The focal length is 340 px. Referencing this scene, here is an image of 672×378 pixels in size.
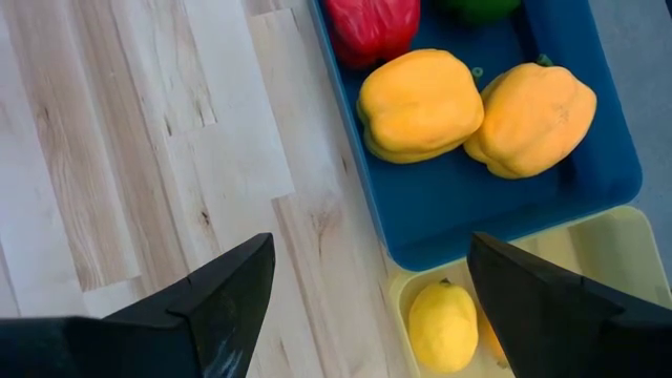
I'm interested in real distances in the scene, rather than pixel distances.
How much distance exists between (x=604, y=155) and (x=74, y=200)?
1.316 feet

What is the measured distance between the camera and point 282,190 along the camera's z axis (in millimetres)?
273

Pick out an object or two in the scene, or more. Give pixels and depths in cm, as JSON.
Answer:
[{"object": "lemon", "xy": [441, 328], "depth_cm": 23.6}, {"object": "red pepper", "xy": [370, 26], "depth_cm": 22.4}]

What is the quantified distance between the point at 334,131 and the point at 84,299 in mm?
230

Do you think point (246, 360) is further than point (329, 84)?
No

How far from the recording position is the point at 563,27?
254 mm

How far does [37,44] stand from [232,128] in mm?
160

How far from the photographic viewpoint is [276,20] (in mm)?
279

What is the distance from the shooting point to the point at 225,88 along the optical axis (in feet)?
0.892

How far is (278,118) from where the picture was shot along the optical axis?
27.5 cm

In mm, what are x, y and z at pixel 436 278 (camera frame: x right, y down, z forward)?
(78, 71, 281)

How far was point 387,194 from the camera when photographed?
0.922 ft

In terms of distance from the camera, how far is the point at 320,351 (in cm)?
26.9

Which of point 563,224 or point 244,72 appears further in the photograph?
point 244,72

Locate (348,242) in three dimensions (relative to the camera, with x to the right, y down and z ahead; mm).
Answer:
(5, 40, 276)

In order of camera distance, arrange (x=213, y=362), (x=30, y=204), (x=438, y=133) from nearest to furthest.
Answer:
(x=213, y=362) < (x=438, y=133) < (x=30, y=204)

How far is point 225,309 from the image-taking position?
0.072 m
